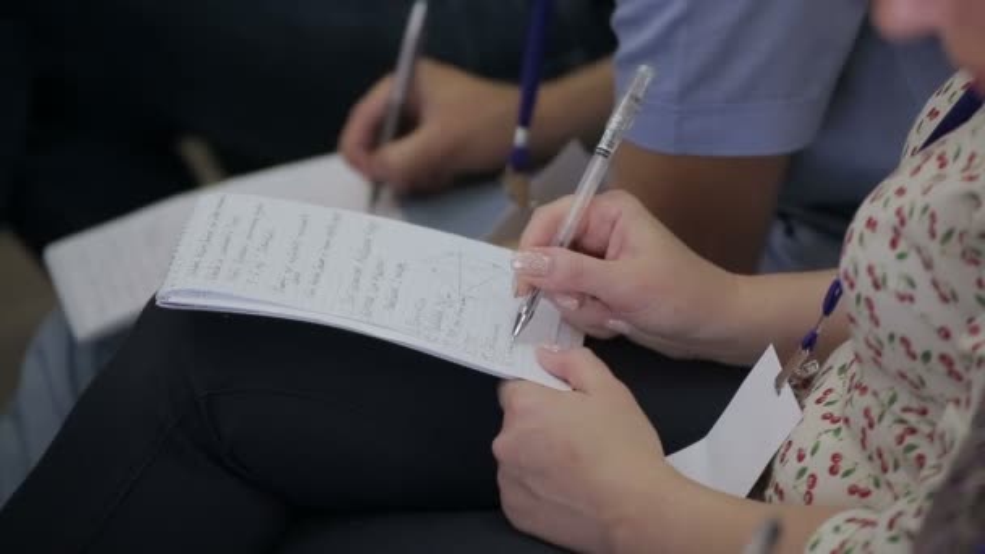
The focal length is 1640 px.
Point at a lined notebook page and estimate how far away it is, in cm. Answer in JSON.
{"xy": [362, 282], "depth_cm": 76.7}
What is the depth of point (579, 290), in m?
0.768
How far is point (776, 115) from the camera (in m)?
0.850
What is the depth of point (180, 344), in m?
0.760
